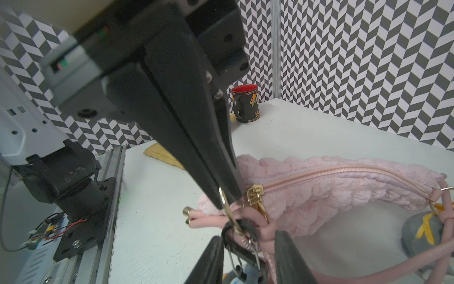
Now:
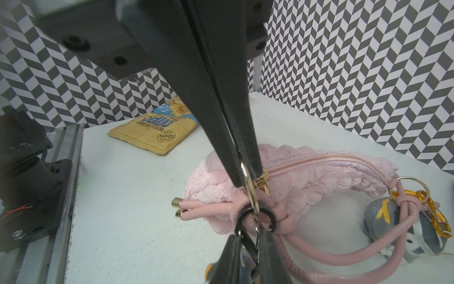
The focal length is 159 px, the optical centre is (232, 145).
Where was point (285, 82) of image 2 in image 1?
[305, 85]
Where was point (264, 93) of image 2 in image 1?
[285, 98]
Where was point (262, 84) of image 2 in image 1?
[282, 89]
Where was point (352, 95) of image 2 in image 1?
[384, 90]
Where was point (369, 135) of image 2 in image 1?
[410, 134]
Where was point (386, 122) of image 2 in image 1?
[431, 116]
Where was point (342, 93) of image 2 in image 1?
[371, 89]
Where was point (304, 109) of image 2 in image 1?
[329, 111]
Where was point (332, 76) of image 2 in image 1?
[357, 72]
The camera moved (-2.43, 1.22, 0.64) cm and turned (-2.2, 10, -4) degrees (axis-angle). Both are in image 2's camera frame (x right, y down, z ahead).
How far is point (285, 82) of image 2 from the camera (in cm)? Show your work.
Same point in image 1: (305, 85)
Lens distortion: small
Corrected for the turn = (305, 85) rotated by (2.2, -10, 4) degrees = (278, 86)
Parallax in x = 278 - 285 = -7 px, too small to triangulate
Depth ≈ 65.2 cm
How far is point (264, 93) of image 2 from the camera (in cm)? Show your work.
Same point in image 1: (285, 98)
Lens distortion: small
Corrected for the turn = (285, 98) rotated by (2.2, -10, 4) degrees = (259, 96)
Parallax in x = 259 - 264 = -5 px, too small to triangulate
Depth ≈ 76.2 cm
